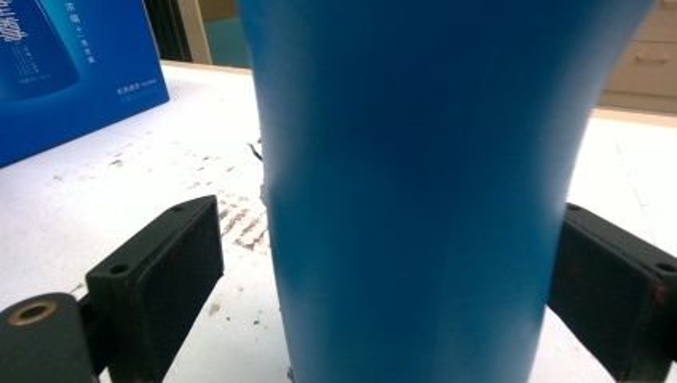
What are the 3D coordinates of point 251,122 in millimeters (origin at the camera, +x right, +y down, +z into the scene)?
(-87, -69, 349)

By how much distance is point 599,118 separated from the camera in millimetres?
323

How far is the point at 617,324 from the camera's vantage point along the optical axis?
6.5 centimetres

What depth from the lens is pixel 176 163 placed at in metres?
0.28

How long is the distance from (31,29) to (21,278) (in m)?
0.22

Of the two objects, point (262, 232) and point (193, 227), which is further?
point (262, 232)

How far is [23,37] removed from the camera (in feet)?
0.91

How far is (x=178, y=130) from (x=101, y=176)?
90 millimetres

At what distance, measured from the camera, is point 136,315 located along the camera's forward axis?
6.0 cm

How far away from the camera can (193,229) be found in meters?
0.08

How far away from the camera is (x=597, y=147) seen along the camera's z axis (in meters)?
0.28

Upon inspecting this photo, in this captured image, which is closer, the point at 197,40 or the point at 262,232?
the point at 262,232

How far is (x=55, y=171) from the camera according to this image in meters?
0.28

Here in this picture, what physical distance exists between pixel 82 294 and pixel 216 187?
103 mm

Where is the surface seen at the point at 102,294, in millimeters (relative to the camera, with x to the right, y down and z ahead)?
(-41, 18, 60)

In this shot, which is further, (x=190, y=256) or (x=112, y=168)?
(x=112, y=168)

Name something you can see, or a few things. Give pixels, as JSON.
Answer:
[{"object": "bottle", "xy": [415, 184]}]

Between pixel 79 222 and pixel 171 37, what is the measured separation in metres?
2.40
